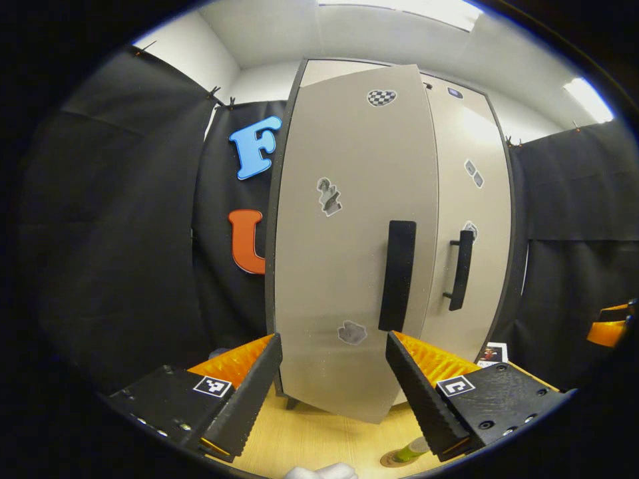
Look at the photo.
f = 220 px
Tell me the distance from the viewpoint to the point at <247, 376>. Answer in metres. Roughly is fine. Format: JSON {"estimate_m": 0.08}
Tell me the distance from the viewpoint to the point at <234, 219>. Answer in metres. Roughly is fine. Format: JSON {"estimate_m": 0.92}
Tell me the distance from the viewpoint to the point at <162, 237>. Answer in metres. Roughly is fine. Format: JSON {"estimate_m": 0.68}
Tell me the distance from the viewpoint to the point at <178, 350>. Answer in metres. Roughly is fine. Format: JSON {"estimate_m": 0.67}
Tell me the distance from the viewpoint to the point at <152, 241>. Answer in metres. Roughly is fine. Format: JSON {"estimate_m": 0.63}
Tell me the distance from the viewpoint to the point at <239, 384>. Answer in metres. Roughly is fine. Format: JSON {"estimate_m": 0.08}
